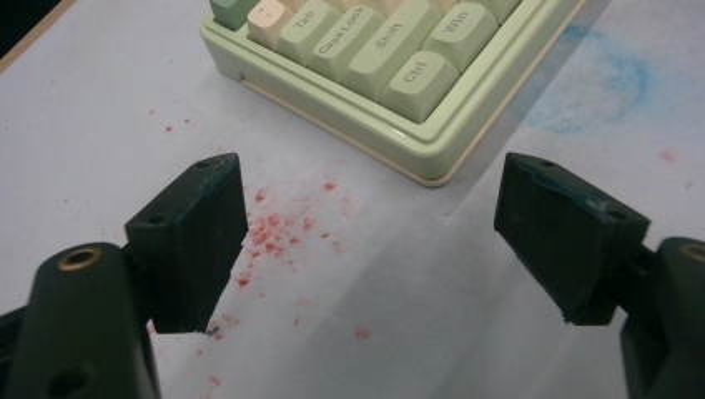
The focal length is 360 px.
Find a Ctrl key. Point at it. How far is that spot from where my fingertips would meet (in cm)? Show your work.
Where the fingertips would meet: at (368, 184), depth: about 10.8 cm
Ctrl key: at (419, 78), depth: about 11.6 cm
Forward = object depth - fingertip depth = 11.6 - 10.8 = 0.8 cm
Right of the fingertips: about 1.7 cm
Down from the fingertips: about -3.4 cm
Straight-line distance = sqrt(forward^2 + right^2 + down^2) = sqrt(0.8^2 + 1.7^2 + (-3.4)^2) = 3.9 cm
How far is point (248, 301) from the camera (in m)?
0.136
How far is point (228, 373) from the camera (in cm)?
12.6
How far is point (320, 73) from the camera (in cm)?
14.0
